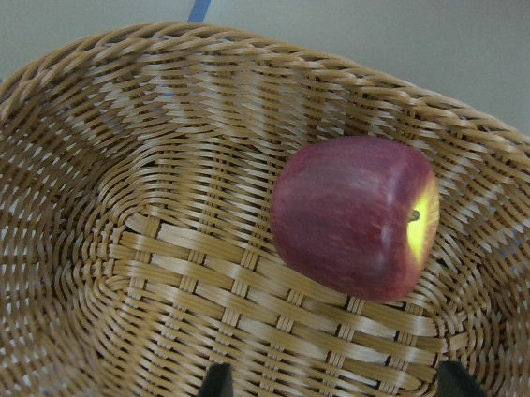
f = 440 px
The basket appears at a camera distance of 26.1 cm.
The true width of the red apple is 7.8 cm.
